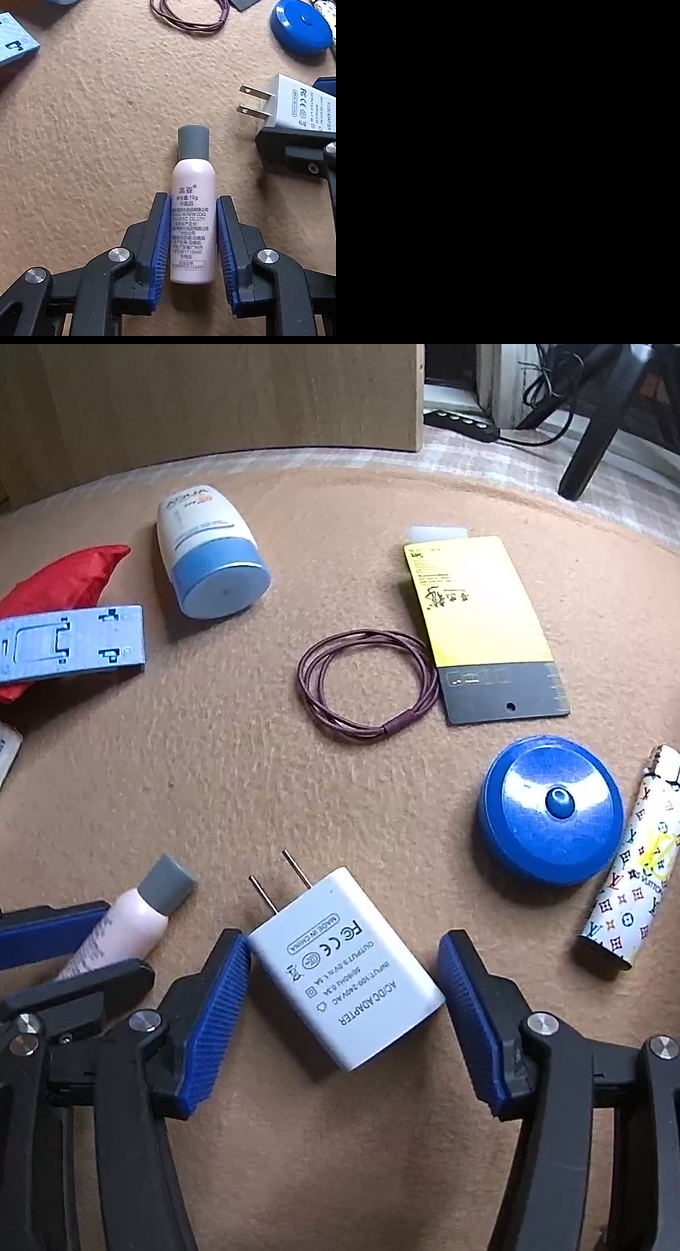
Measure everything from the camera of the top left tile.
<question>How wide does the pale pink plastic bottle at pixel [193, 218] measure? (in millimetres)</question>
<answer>19 mm</answer>
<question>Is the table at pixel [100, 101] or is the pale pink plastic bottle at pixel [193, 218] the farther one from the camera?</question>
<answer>the table</answer>
